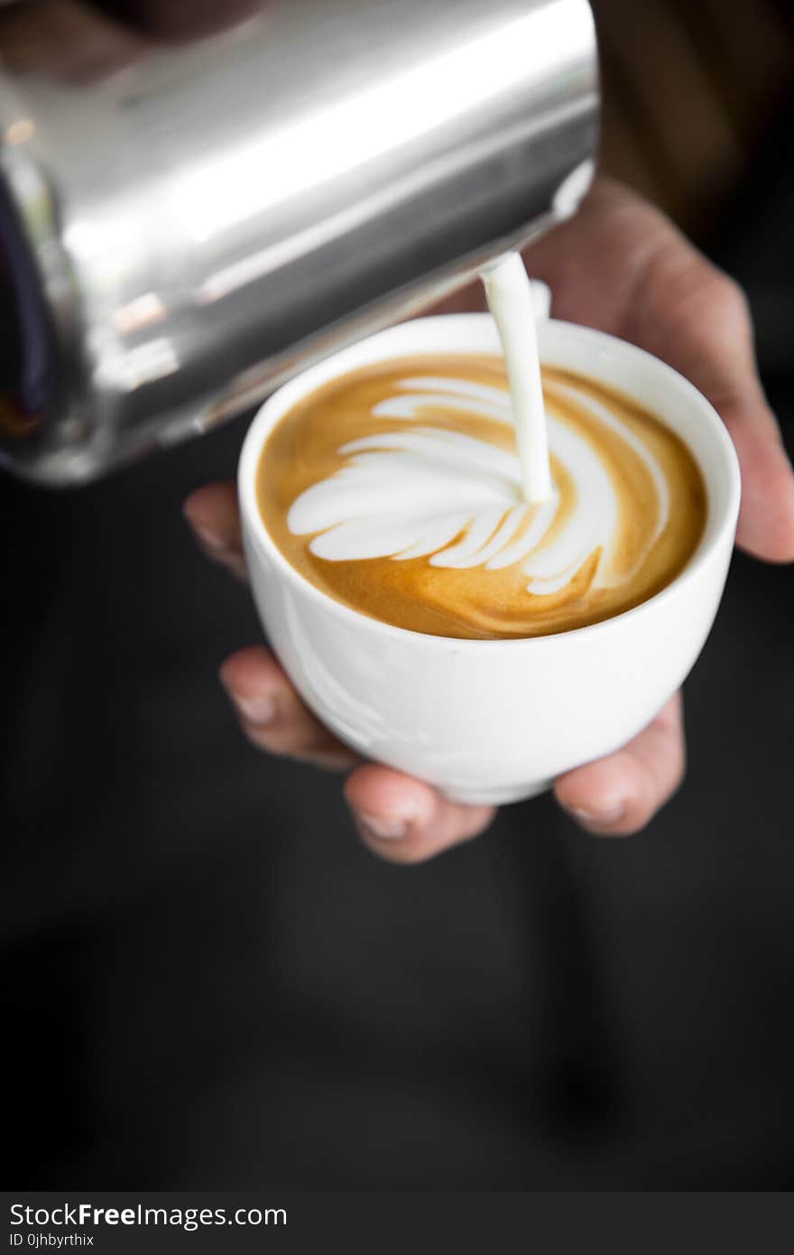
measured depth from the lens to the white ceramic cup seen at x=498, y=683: 13.0 inches
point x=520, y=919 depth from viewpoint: 19.2 inches
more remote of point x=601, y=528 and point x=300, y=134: point x=601, y=528
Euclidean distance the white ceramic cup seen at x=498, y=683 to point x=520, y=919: 6.7 inches
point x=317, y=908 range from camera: 19.1 inches
